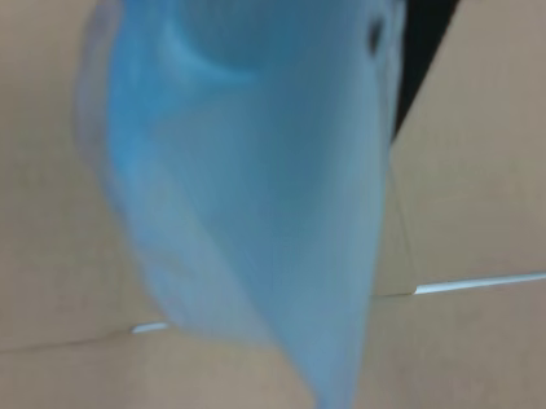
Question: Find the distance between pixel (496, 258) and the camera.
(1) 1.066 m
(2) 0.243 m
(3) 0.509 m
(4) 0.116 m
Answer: (2)

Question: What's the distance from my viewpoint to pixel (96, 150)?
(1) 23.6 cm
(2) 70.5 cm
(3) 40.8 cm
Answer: (1)

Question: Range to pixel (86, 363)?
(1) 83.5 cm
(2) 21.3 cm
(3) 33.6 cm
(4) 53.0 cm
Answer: (2)

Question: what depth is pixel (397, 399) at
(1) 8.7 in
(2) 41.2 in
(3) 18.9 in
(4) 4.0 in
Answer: (1)

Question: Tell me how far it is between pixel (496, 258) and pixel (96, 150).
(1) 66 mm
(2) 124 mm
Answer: (2)

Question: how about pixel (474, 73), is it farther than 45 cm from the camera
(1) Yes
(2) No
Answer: (2)

